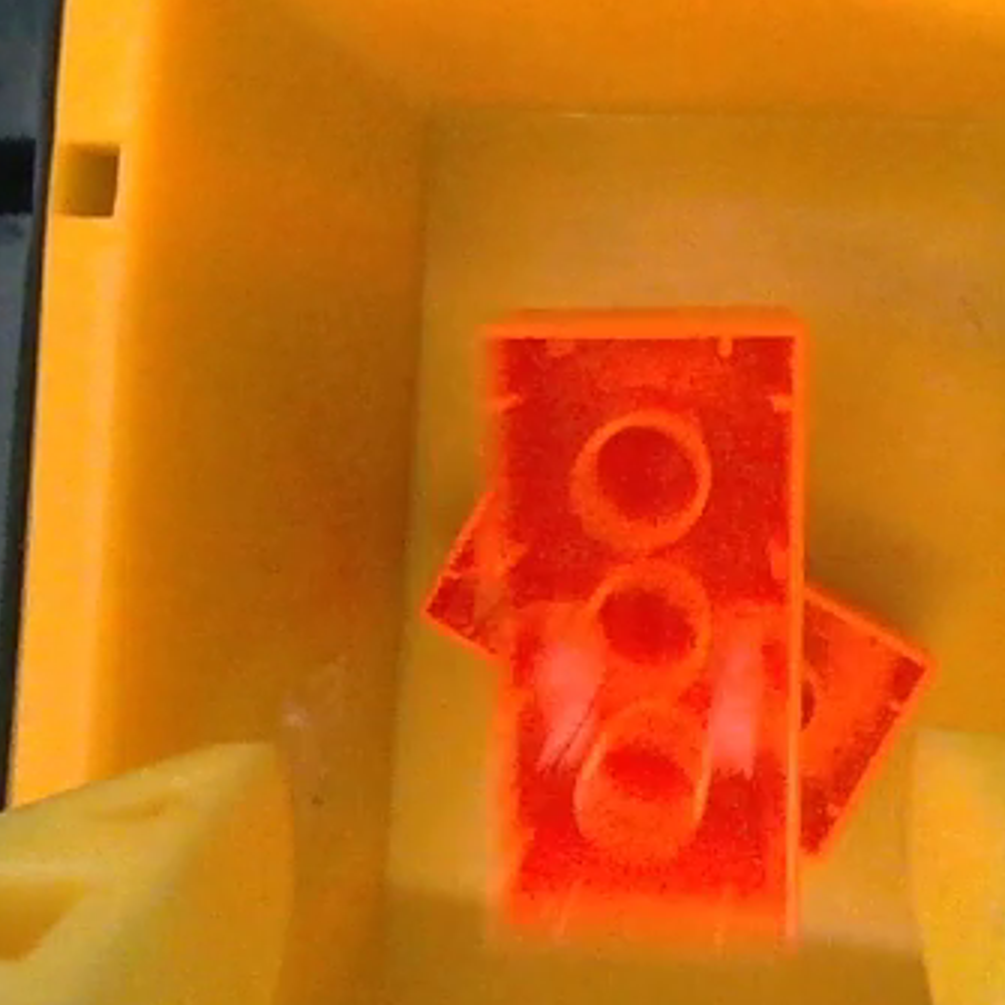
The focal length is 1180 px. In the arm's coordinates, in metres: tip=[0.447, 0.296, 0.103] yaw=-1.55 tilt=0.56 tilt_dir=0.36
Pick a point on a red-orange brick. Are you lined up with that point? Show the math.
Red-orange brick: pixel (643, 589)
Going straight down, the gripper lands at: (660, 703)
Gap right in the image: about -0.002 m
Gap up in the image: about 0.013 m
Image right, in the arm's axes = (cos(yaw), sin(yaw)) = (cos(-1.55), sin(-1.55)) = (0.021, -1.000)
Image up, in the arm's axes = (-sin(yaw), cos(yaw)) = (1.000, 0.021)
Move = gap right * image right + gap up * image up = -0.002 * (0.021, -1.000) + 0.013 * (1.000, 0.021) = (0.013, 0.002) m
New position = tip + move = (0.447, 0.296) + (0.013, 0.002) = (0.460, 0.298) m
Length of the move = sqrt(0.013^2 + 0.002^2) = 0.013 m
Lined up (within 0.02 m)? 0.013 < 0.02, so yes
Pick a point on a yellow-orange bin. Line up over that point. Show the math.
Yellow-orange bin: pixel (256, 229)
Going straight down, the gripper lands at: (660, 703)
Gap right in the image: about -0.040 m
Gap up in the image: about 0.052 m
Image right, in the arm's axes = (cos(yaw), sin(yaw)) = (cos(-1.55), sin(-1.55)) = (0.021, -1.000)
Image up, in the arm's axes = (-sin(yaw), cos(yaw)) = (1.000, 0.021)
Move = gap right * image right + gap up * image up = -0.040 * (0.021, -1.000) + 0.052 * (1.000, 0.021) = (0.051, 0.041) m
New position = tip + move = (0.447, 0.296) + (0.051, 0.041) = (0.498, 0.337) m
Length of the move = sqrt(0.051^2 + 0.041^2) = 0.065 m
Lined up before the move (within 0.02 m)? 0.065 >= 0.02, so no
